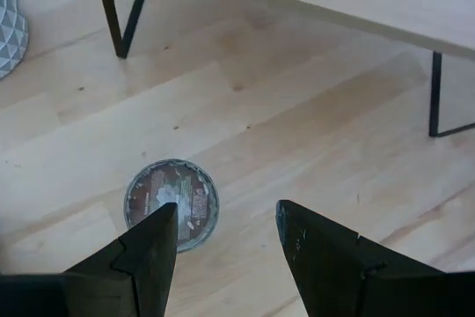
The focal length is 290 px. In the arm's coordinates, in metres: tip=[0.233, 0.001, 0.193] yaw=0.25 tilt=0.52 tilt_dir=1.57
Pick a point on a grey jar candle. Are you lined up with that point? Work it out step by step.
Grey jar candle: pixel (195, 201)
Where the gripper would land: (190, 208)
Error right in the image ≈ 0.005 m
Error up in the image ≈ 0.006 m
Image right, in the arm's axes = (cos(yaw), sin(yaw)) = (cos(0.25), sin(0.25)) = (0.969, 0.247)
Image up, in the arm's axes = (-sin(yaw), cos(yaw)) = (-0.247, 0.969)
Move = error right × image right + error up × image up = 0.005 × (0.969, 0.247) + 0.006 × (-0.247, 0.969) = (0.003, 0.007) m
New position = tip + move = (0.233, 0.001) + (0.003, 0.007) = (0.236, 0.008) m
Distance to move = √(0.003² + 0.007²) = 0.008 m
Lined up (within 0.02 m)? 0.008 < 0.02, so yes
